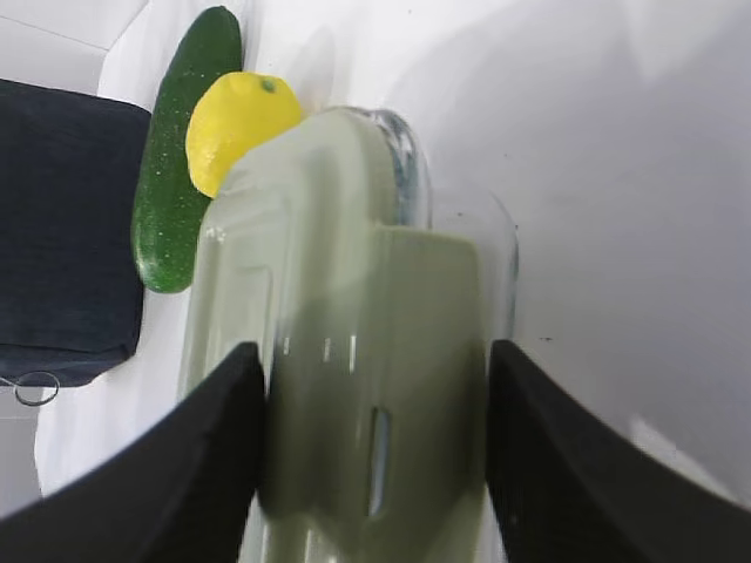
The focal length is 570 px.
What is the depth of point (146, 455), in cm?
7.9
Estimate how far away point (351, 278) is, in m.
0.101
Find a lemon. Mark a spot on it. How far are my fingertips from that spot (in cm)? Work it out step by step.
Where the fingertips would meet: pixel (372, 380), depth: about 12.1 cm
Lemon: pixel (247, 108), depth: about 23.4 cm
Forward = object depth - fingertip depth = 23.4 - 12.1 = 11.3 cm
Right of the fingertips: about -5.2 cm
Down from the fingertips: about -8.7 cm
Total distance = sqrt(forward^2 + right^2 + down^2) = sqrt(11.3^2 + (-5.2)^2 + (-8.7)^2) = 15.2 cm
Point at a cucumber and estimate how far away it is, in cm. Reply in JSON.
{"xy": [168, 208], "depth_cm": 32.3}
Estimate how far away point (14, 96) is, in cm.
43.0
